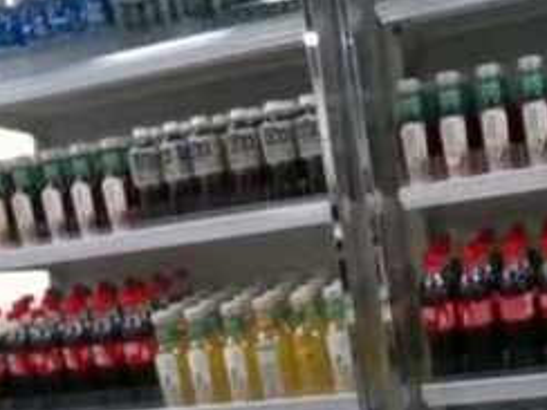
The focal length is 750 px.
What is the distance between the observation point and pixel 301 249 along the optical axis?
1686 mm

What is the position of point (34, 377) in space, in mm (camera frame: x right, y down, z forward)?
(-494, 365, 1616)

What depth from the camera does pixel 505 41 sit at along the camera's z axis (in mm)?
1552

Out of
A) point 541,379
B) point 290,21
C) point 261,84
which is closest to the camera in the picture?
point 541,379

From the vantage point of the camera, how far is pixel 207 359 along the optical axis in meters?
1.469

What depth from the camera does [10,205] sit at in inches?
65.63

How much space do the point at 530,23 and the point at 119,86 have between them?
35.21 inches

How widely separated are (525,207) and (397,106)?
0.368 meters

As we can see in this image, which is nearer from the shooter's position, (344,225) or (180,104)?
(344,225)

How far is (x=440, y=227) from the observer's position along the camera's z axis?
5.055ft

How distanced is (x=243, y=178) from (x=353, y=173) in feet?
0.968

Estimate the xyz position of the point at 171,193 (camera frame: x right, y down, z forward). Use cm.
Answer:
(-19.6, -1.9, 153.2)

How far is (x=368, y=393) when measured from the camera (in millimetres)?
1249

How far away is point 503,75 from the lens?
4.277 feet

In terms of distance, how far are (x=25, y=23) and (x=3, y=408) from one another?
81.4cm

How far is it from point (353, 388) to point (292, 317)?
0.181 m

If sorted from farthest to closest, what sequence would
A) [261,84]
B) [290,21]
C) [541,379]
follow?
[261,84], [290,21], [541,379]

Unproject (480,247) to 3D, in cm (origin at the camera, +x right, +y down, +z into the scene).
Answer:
(37.7, 7.7, 131.4)

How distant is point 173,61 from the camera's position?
1.531 meters

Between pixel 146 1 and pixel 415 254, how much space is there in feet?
2.405

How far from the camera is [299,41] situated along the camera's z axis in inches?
55.91

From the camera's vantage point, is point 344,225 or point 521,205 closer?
point 344,225
